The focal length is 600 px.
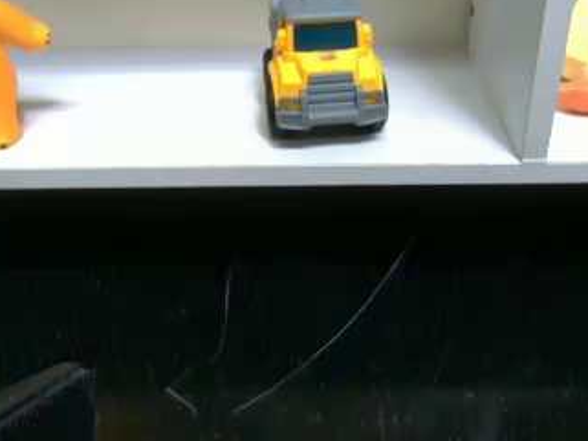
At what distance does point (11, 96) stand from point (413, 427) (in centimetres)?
26.9

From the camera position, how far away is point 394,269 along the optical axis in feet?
1.205

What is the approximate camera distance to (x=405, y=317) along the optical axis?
13.01 inches

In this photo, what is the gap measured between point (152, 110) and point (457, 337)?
220mm

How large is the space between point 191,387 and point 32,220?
21.8cm

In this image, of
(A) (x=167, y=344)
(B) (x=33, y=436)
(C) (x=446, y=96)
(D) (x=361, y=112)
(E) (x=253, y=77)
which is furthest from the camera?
(E) (x=253, y=77)

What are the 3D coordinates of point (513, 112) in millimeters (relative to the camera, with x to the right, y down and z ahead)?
(113, -55, 295)

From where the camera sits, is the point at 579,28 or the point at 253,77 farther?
the point at 253,77

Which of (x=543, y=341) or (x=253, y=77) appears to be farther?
(x=253, y=77)

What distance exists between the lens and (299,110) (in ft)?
0.965

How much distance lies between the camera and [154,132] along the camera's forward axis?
1.108 ft

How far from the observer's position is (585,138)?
298 millimetres

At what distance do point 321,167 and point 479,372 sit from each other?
0.427ft

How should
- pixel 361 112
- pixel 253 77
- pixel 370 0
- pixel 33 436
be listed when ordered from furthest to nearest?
1. pixel 370 0
2. pixel 253 77
3. pixel 361 112
4. pixel 33 436

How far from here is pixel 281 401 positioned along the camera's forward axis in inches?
11.33

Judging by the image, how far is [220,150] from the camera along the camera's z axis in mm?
312

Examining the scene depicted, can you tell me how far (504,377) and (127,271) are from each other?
23.7 cm

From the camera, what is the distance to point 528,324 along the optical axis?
1.038 feet

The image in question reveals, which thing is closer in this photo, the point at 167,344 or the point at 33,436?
the point at 33,436

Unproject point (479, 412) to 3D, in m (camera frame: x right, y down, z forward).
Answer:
(0.087, 0.091, 0.271)

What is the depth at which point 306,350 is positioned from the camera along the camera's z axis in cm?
31.6

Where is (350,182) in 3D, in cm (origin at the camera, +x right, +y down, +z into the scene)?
(2.9, -1.9, 29.8)

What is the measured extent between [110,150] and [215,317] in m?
0.107
